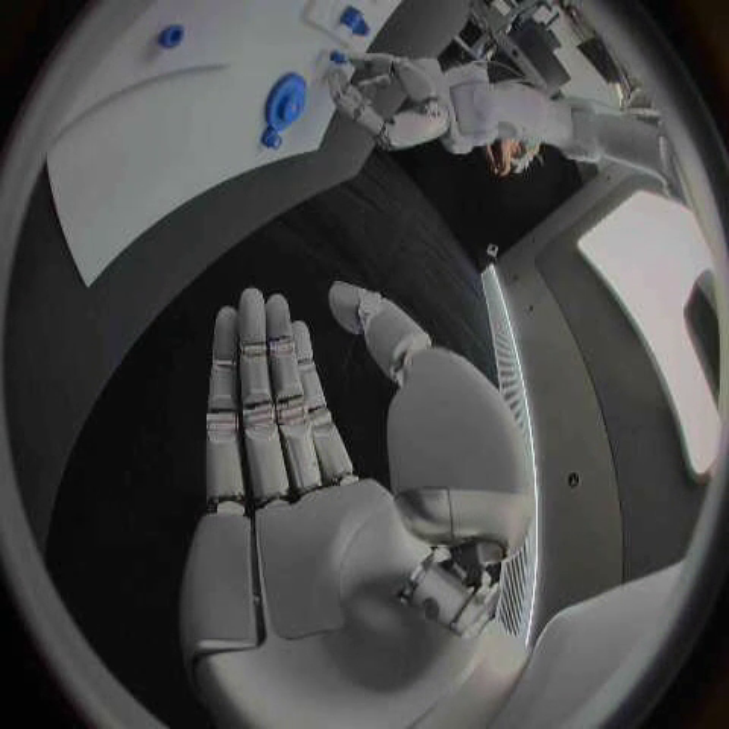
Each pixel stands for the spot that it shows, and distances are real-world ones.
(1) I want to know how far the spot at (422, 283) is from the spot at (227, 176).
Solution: Roughly 1.36 m.
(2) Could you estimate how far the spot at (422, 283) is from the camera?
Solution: I'd estimate 1.36 m.
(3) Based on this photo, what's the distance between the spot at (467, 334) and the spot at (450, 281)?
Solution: About 0.45 m.
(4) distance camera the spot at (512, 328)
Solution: Roughly 1.87 m.
